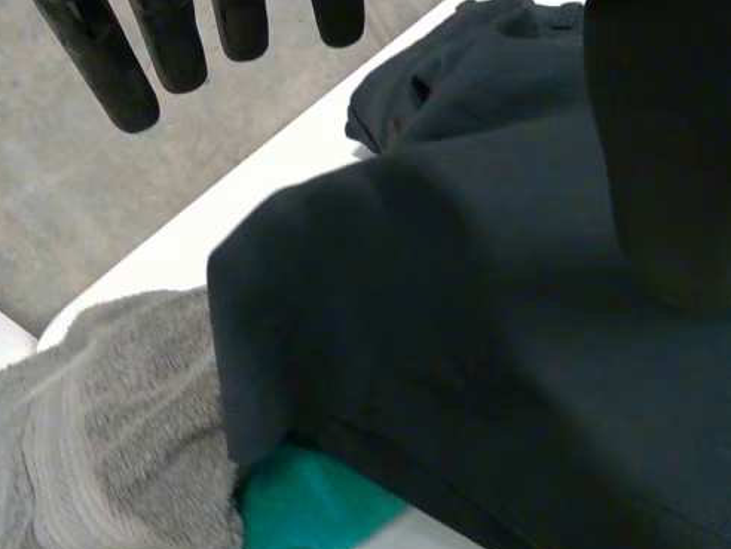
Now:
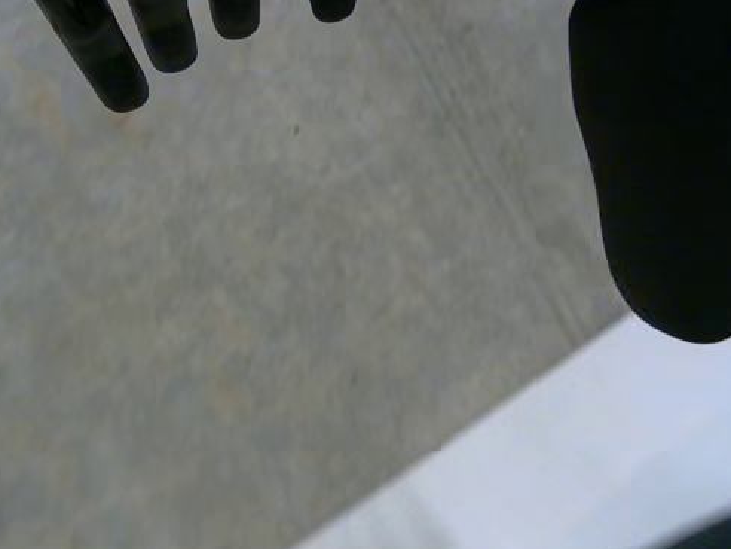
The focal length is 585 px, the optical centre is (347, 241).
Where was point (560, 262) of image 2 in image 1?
out of view
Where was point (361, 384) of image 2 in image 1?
[214, 84]
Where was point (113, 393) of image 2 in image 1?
[11, 103]
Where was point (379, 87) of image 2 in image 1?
out of view
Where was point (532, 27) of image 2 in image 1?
out of view
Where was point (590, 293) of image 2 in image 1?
[391, 0]
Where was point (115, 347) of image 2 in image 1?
[3, 64]
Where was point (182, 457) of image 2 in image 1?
[80, 150]
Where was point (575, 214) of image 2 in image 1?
out of view
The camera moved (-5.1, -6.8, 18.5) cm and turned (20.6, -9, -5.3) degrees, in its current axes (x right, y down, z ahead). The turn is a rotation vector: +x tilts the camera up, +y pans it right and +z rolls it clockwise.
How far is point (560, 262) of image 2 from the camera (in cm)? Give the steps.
In image 1: out of view, so can't triangulate
Estimated depth ≈ 55.9 cm
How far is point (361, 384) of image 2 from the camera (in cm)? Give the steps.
In image 1: (214, 84)
Lens distortion: small
With the camera's turn undone = (214, 84) rotated by (-20.6, 9, 5.3) degrees = (316, 292)
Parallax in y = 292 − 384 = -92 px
Pixels from centre = 292 − 241 = 51 px
Depth = (focal length × move down − pixels from centre × move ahead) ÷ parallax = (585 × (-6.8) − 51 × 18.5) ÷ (-92) = (-3978 − 943.5) ÷ (-92) = -4921.5 ÷ (-92) = 53.5 cm
